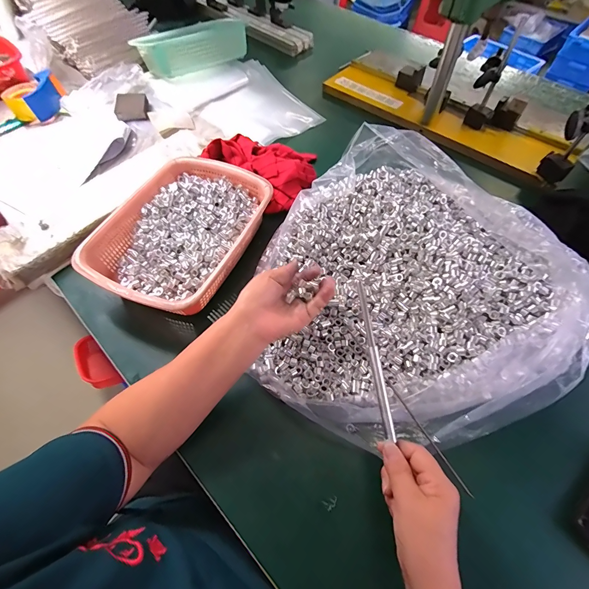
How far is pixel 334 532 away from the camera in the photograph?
34.9 centimetres

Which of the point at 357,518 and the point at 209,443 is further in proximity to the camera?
the point at 209,443

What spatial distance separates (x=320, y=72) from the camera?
35.97 inches

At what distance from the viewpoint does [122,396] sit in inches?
13.97

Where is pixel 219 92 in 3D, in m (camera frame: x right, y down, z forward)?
(-0.195, -0.522, 0.790)

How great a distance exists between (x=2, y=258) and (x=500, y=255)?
78.4 cm

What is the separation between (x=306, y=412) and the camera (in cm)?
39.6

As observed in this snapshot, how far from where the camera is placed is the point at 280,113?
77.3 centimetres

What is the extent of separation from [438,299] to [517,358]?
11.8 centimetres

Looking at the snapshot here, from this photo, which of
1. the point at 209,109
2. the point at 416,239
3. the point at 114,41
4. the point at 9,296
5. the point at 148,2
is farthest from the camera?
the point at 9,296

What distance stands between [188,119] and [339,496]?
82.2 centimetres

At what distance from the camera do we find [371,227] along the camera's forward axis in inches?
19.88

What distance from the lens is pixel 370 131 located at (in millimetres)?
461

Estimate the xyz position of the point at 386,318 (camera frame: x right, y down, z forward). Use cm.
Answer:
(13.6, 3.6, 45.3)

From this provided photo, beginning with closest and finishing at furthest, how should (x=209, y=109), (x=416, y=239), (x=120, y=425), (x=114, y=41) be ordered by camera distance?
(x=120, y=425), (x=416, y=239), (x=209, y=109), (x=114, y=41)

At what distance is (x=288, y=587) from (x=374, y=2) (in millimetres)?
2868

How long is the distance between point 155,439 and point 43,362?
5.315 ft

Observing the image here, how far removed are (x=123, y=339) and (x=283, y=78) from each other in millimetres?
849

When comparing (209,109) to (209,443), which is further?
(209,109)

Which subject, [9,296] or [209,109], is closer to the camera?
[209,109]

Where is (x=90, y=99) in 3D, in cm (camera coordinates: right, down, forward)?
(-48.8, -46.7, 73.2)

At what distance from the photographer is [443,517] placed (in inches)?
11.23

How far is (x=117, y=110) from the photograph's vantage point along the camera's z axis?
72.4 centimetres
